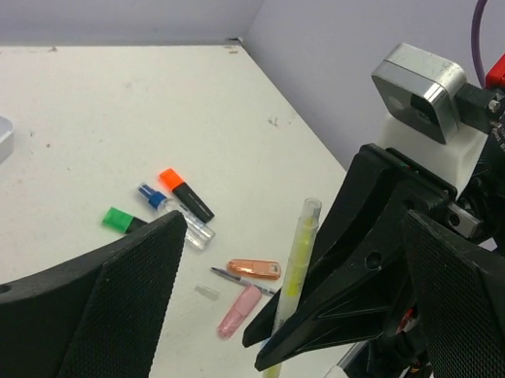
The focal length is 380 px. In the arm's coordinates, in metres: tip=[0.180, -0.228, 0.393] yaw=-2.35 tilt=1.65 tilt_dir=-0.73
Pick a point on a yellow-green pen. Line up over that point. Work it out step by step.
Yellow-green pen: pixel (307, 226)
Where the gripper would land: below the image
Offset right in the image ≈ 0.014 m
Offset up in the image ≈ 0.020 m
Image right, in the arm's axes = (cos(yaw), sin(yaw)) = (cos(-2.35), sin(-2.35)) = (-0.703, -0.711)
Image up, in the arm's axes = (-sin(yaw), cos(yaw)) = (0.711, -0.703)
Move = offset right · image right + offset up · image up = 0.014 · (-0.703, -0.711) + 0.020 · (0.711, -0.703) = (0.004, -0.024) m
Goal = tip + move = (0.180, -0.228) + (0.004, -0.024) = (0.184, -0.252) m
Length of the move = √(0.004² + (-0.024)²) = 0.024 m
Lined up to begin with (within 0.02 m)? 0.024 ≥ 0.02, so no
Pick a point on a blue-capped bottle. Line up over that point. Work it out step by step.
Blue-capped bottle: pixel (199, 233)
Where the gripper would land: below the image
Offset right in the image ≈ 0.033 m
Offset up in the image ≈ 0.253 m
Image right, in the arm's axes = (cos(yaw), sin(yaw)) = (cos(-2.35), sin(-2.35)) = (-0.703, -0.711)
Image up, in the arm's axes = (-sin(yaw), cos(yaw)) = (0.711, -0.703)
Move = offset right · image right + offset up · image up = 0.033 · (-0.703, -0.711) + 0.253 · (0.711, -0.703) = (0.157, -0.201) m
Goal = tip + move = (0.180, -0.228) + (0.157, -0.201) = (0.337, -0.429) m
Length of the move = √(0.157² + (-0.201)²) = 0.255 m
Lined up to begin with (within 0.02 m)? 0.255 ≥ 0.02, so no
